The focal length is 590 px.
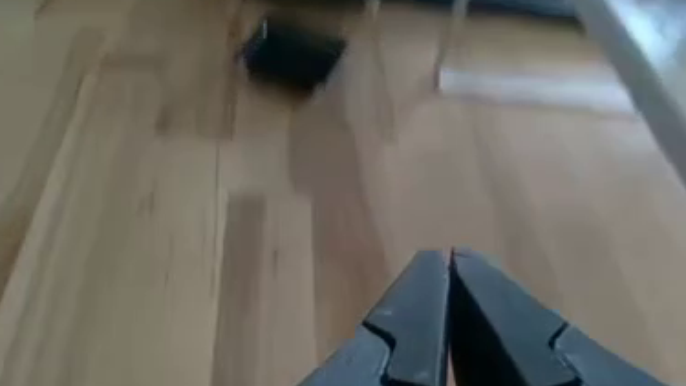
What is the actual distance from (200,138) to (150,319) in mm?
116

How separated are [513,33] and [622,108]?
112mm

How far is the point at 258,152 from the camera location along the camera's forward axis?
345 millimetres

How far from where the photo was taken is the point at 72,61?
0.37 m

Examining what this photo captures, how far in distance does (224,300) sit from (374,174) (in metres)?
0.12

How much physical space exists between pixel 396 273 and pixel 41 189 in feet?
0.59

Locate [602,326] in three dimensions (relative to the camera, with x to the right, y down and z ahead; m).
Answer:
(0.136, 0.070, 0.301)

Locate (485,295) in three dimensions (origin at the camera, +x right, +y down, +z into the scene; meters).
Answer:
(0.020, 0.014, 0.083)

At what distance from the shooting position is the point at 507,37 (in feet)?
1.59

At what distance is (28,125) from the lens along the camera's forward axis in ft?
1.08

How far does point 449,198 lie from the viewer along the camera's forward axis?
1.136ft

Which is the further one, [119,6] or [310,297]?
[119,6]

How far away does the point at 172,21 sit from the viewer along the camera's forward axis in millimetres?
417

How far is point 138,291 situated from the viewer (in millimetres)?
274

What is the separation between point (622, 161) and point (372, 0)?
0.738 feet

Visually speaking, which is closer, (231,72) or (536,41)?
(231,72)

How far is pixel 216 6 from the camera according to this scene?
1.438 ft

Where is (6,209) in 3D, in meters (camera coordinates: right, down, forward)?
(-0.157, 0.007, 0.292)

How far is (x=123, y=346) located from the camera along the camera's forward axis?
257 mm

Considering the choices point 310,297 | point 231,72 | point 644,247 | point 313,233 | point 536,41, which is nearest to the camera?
point 310,297

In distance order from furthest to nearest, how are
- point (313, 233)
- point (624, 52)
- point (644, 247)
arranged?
point (644, 247) → point (313, 233) → point (624, 52)

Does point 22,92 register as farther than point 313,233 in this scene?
Yes

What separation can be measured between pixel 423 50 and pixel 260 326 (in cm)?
26.4
